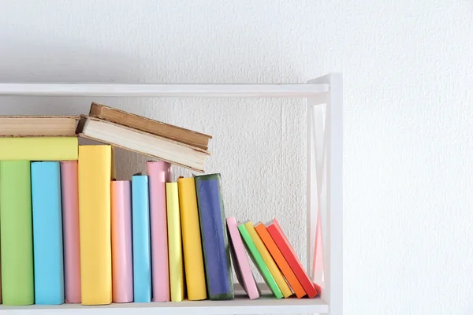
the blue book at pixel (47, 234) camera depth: 1.49m.
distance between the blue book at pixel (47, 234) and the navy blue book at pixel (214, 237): 0.27m.
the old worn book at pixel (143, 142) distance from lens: 1.51m.
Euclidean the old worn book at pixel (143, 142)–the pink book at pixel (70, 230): 0.19m.
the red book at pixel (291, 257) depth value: 1.54m.
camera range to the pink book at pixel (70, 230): 1.51m.
